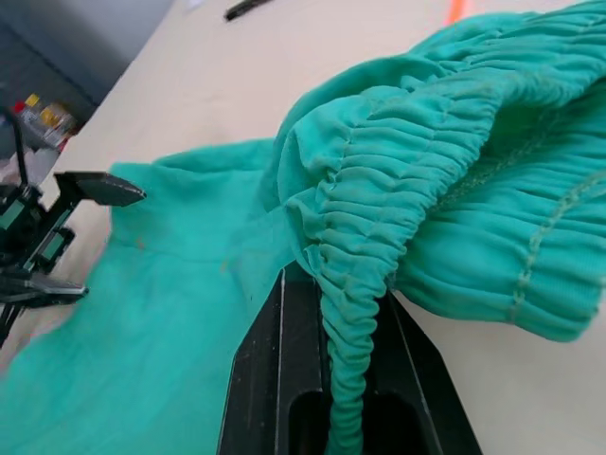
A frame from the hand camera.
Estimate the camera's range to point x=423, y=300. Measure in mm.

74 millimetres.

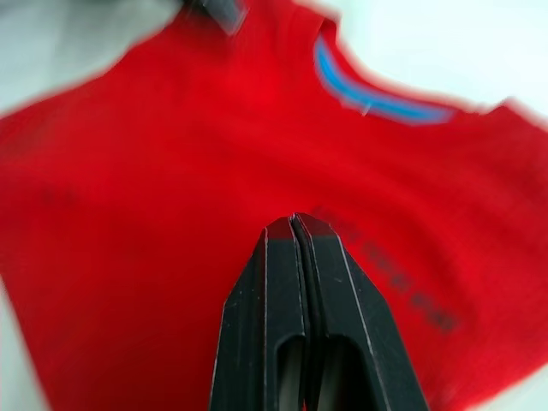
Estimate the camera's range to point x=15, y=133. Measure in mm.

163 millimetres.

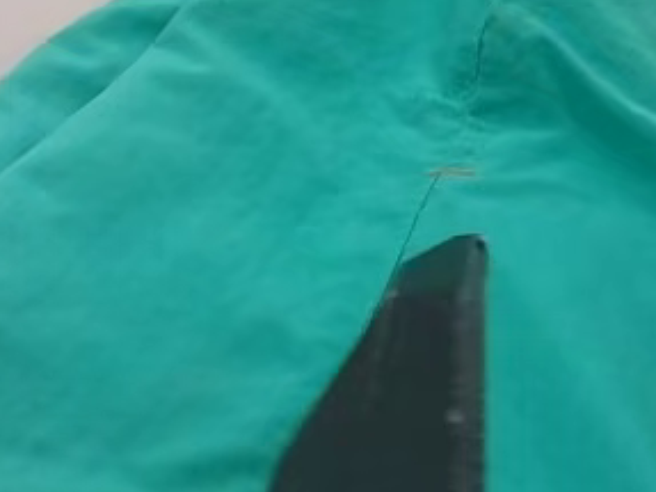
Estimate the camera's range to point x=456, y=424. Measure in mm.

64 millimetres.

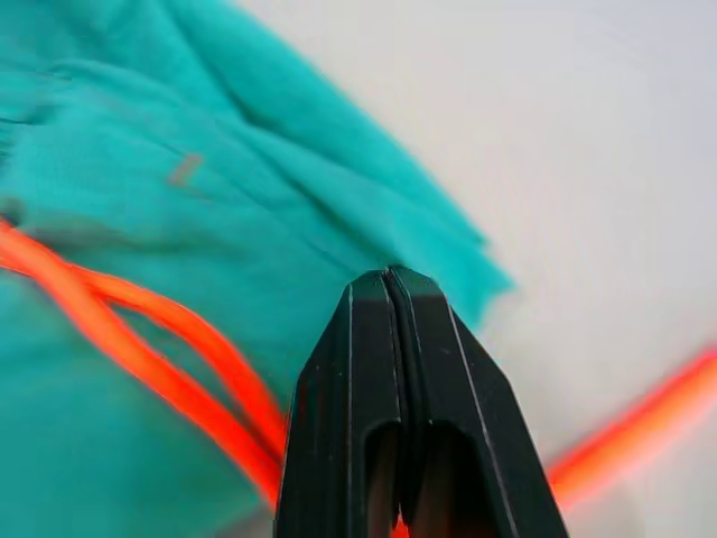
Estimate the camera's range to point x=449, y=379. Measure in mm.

61 millimetres.

